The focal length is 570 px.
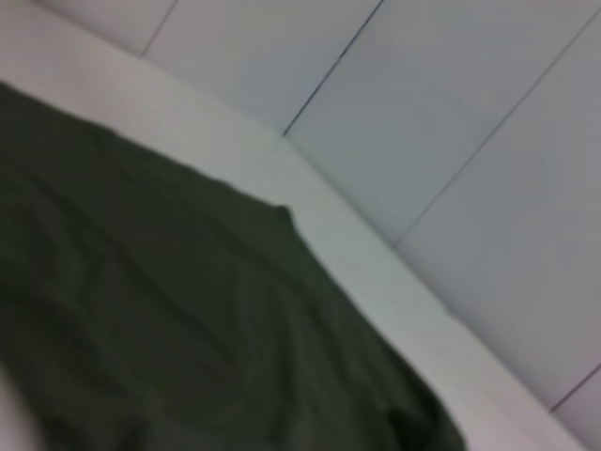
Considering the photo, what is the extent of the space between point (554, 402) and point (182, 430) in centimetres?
76.0

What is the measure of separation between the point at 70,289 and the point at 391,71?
97.0 centimetres

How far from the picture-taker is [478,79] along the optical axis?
3.539 feet

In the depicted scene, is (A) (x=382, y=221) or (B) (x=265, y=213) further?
(A) (x=382, y=221)

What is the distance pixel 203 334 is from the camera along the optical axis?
0.415m

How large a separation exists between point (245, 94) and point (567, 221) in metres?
0.660

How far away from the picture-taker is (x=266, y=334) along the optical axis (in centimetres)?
47.5

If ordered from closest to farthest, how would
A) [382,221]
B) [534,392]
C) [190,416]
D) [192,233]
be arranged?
[190,416]
[192,233]
[534,392]
[382,221]

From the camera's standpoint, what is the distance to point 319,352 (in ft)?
1.691

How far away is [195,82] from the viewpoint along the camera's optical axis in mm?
1108

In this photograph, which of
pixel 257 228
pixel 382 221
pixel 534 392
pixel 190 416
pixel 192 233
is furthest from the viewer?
pixel 382 221

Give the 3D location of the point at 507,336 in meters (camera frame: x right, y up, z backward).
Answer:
(0.355, -0.178, -0.959)

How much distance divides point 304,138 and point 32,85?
0.750 meters

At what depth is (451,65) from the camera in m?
1.116

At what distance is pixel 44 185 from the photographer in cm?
44.6

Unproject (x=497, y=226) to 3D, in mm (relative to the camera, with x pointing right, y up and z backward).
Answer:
(355, 5, -1008)

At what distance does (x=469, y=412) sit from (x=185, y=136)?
0.512 m

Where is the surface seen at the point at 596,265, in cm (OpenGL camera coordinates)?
(47.1, -5.6, -90.1)

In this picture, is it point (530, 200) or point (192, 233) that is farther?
point (530, 200)

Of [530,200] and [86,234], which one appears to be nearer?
[86,234]

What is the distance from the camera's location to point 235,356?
0.419 metres

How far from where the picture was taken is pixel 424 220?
109.2 cm

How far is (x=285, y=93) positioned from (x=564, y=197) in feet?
1.989
